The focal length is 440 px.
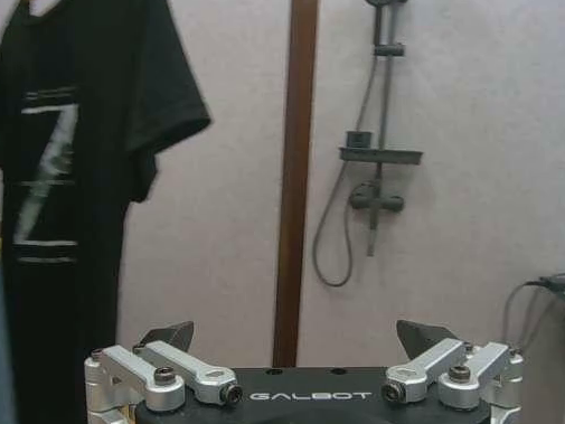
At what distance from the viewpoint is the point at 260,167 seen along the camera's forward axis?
169.7 cm

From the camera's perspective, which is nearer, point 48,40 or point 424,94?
point 48,40

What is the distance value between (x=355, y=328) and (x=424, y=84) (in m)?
0.908

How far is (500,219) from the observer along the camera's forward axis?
4.936 ft

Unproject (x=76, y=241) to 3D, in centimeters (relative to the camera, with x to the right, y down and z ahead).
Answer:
(-24.8, 3.5, 52.3)

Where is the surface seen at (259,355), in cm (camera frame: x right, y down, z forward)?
(-9.4, 57.4, 174.1)

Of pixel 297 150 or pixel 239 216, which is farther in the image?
pixel 239 216

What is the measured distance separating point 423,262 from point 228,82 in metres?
0.990

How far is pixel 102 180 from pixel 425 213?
1281 mm

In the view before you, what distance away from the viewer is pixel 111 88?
47.9 centimetres

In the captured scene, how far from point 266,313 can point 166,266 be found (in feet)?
1.534

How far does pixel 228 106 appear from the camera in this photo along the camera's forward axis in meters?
1.714

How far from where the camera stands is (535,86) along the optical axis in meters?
1.458

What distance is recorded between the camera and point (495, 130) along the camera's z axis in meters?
1.494

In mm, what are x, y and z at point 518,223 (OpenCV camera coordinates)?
(794, 39, 1492)

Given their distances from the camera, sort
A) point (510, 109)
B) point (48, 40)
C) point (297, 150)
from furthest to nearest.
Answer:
point (510, 109)
point (297, 150)
point (48, 40)

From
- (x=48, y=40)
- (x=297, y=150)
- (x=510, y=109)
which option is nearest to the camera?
(x=48, y=40)

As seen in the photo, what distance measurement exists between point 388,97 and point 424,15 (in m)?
0.306

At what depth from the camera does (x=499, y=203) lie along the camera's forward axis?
1.503 meters

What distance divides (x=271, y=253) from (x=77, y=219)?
1.203 metres

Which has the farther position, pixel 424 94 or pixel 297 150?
pixel 424 94

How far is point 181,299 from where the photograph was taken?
1.811 m

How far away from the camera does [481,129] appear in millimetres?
1504
